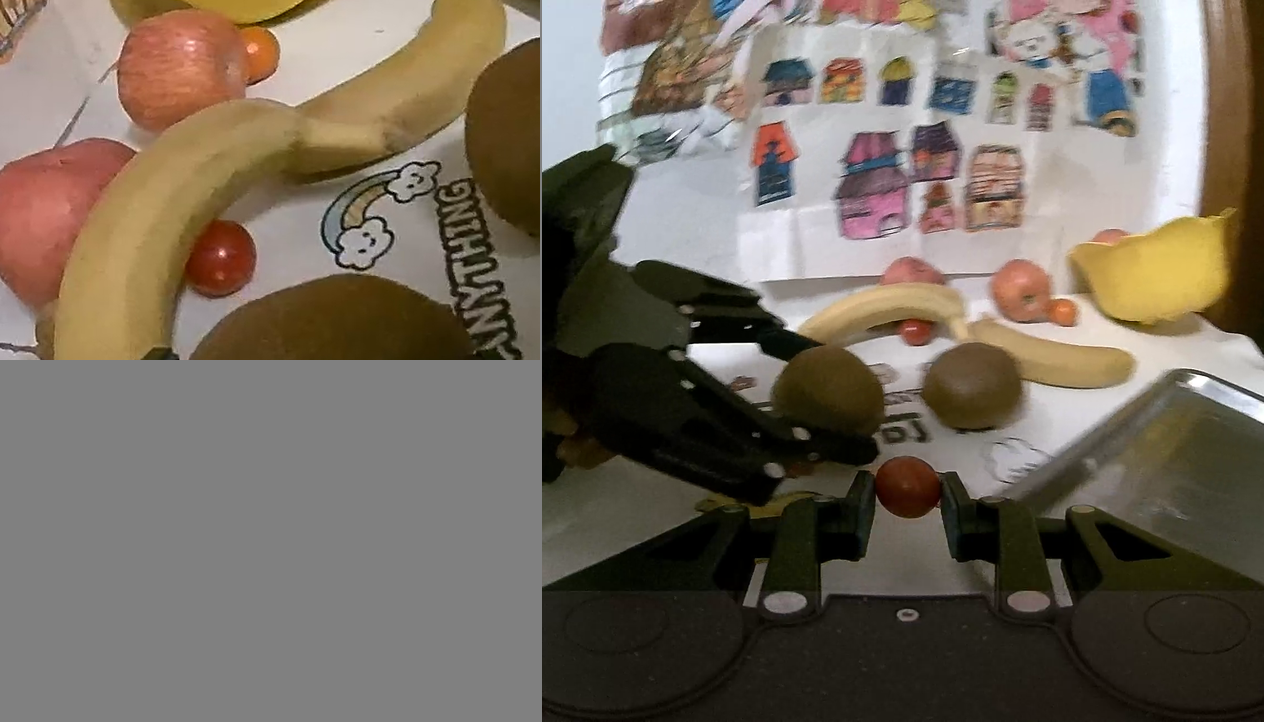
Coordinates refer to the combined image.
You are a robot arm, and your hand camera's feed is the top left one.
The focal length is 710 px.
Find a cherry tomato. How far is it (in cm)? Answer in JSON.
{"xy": [219, 257], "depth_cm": 23.2}
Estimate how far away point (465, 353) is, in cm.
14.2
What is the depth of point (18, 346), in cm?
24.5
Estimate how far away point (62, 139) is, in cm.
34.0
